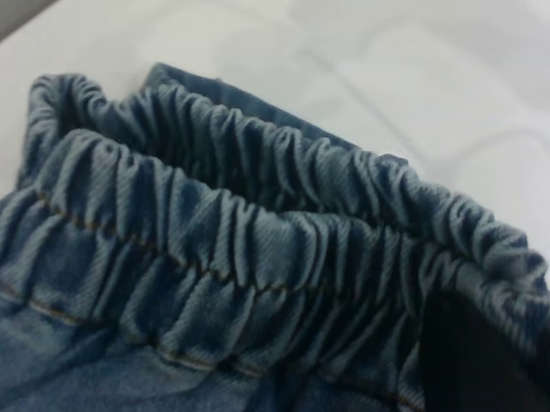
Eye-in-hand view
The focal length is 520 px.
Can you see whether the point at <51, 69> or the point at <488, 333> is farther from the camera?
=> point at <51, 69>
How far apart, point to point, are the point at <488, 333> and the point at <51, 69>? [centimetres]
=> 28.2
I'd like the distance from the camera to the point at <125, 24>. [centimetres]
=> 31.2
What is the depth value of the point at <424, 97>? [centimetres]
=> 33.1
Guess how far the point at <482, 192> is from the lens. [centimetres]
=> 32.2
how far away is the point at <207, 43> from the point at <125, 24>
[centimetres]
=> 4.8
